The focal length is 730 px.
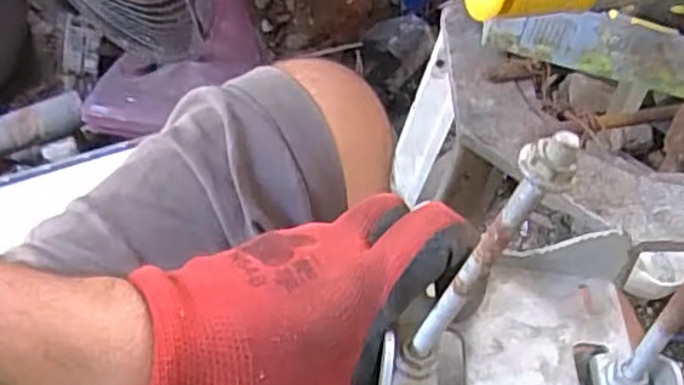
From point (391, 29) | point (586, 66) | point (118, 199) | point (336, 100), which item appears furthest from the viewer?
point (391, 29)

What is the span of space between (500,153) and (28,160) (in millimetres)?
677

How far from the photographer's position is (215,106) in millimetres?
450

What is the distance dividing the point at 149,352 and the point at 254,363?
34 millimetres

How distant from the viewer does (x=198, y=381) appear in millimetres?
240

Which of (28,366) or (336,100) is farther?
(336,100)

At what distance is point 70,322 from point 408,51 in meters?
0.978

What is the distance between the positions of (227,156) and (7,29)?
976mm

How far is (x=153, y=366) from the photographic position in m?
0.239

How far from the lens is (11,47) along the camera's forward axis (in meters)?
1.281

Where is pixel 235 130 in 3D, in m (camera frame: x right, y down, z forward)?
(-0.062, -0.036, 0.435)

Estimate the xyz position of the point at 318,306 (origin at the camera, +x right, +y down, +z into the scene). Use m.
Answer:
(-0.008, 0.040, 0.256)

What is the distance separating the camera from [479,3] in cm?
46.1

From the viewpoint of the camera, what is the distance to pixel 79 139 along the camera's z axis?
101.1cm

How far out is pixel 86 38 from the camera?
3.913 feet

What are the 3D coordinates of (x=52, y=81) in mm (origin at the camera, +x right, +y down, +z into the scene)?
(-473, -178, 1246)

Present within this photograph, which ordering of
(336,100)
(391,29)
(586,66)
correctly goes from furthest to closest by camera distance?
(391,29) > (586,66) > (336,100)

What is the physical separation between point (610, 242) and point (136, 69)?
2.797 feet

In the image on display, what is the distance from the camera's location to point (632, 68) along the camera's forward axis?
2.092 ft

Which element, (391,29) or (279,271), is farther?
(391,29)

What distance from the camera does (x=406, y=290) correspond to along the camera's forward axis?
26.9 cm

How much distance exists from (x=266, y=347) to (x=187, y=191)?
181 mm

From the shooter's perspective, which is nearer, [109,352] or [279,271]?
[109,352]
